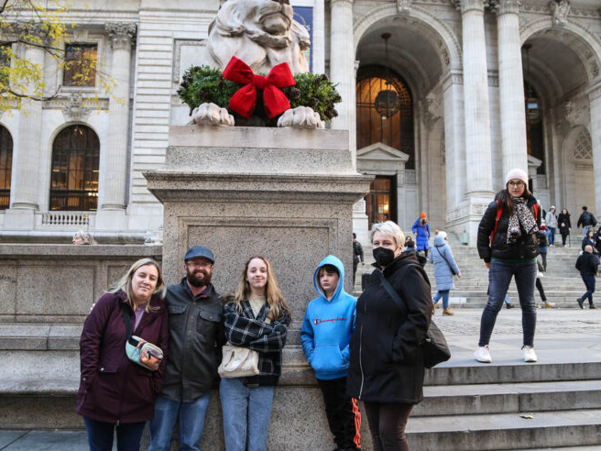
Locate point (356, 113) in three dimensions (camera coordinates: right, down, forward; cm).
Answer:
(358, -713, 3085)

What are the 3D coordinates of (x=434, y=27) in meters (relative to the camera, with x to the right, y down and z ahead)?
(7.12, -10.52, 25.84)

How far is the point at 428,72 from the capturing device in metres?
29.9

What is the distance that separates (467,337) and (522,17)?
25.0 meters

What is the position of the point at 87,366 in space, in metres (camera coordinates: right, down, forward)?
(-1.37, 0.91, 3.09)

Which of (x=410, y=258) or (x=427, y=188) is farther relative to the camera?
(x=427, y=188)

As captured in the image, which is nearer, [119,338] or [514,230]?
[119,338]

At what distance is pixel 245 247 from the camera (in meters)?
3.97

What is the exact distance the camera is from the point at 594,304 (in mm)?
14427

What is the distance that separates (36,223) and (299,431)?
26376 millimetres

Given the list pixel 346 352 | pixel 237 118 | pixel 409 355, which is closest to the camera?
pixel 409 355

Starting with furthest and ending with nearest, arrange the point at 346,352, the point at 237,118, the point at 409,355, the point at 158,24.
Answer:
the point at 158,24 > the point at 237,118 > the point at 346,352 > the point at 409,355

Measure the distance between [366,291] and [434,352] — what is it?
0.59m

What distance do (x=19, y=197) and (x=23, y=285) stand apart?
24.3 meters

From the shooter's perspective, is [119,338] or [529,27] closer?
[119,338]

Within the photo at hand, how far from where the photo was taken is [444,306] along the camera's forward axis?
38.8 feet

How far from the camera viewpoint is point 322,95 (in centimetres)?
466

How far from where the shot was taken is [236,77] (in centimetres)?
443

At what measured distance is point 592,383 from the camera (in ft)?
16.0

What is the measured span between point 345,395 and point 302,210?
58.9 inches

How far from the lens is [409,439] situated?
3917 millimetres

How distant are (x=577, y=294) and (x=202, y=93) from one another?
15.4 metres

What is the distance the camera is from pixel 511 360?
5268 mm
